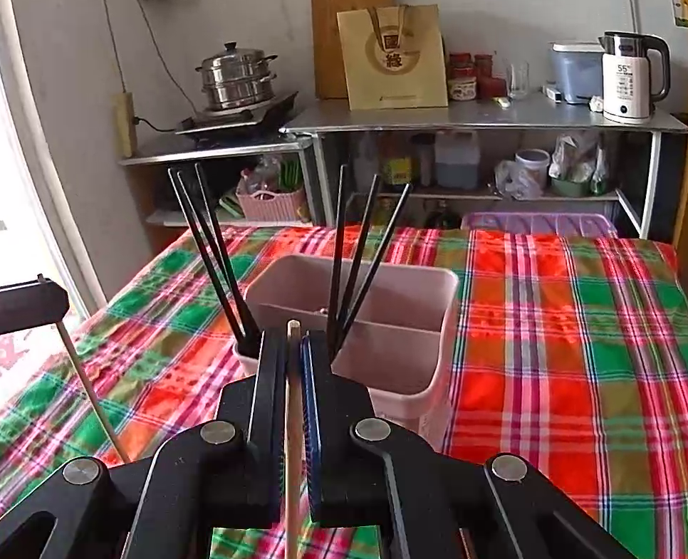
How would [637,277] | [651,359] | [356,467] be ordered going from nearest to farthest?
[356,467]
[651,359]
[637,277]

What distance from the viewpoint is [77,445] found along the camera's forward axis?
1.165ft

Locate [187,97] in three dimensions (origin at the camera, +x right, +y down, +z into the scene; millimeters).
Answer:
(-647, -762, 1643)

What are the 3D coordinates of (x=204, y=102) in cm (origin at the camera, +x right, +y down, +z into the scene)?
(-58.0, -74.3, 166.9)

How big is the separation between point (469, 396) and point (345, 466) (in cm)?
32.9

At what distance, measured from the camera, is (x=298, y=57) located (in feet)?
4.93

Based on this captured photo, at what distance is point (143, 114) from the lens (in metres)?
1.44

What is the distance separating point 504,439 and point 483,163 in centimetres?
131.5

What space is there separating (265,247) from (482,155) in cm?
108.9

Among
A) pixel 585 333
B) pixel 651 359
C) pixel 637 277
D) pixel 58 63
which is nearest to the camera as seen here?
pixel 651 359

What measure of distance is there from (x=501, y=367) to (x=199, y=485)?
37.9 centimetres

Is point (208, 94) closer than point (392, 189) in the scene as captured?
Yes

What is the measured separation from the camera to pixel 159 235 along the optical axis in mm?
1600

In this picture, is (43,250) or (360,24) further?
(43,250)

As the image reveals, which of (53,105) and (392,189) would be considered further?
(392,189)

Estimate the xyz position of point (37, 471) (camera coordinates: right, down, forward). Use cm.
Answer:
(-29.2, 20.2, 32.5)

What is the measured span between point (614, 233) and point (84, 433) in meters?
1.45

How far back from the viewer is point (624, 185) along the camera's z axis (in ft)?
4.20

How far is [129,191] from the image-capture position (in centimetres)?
144.4

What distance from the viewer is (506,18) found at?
1234 mm

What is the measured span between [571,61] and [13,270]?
3.08 metres

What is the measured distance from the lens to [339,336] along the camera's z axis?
293mm

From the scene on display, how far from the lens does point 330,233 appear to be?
66.3 cm
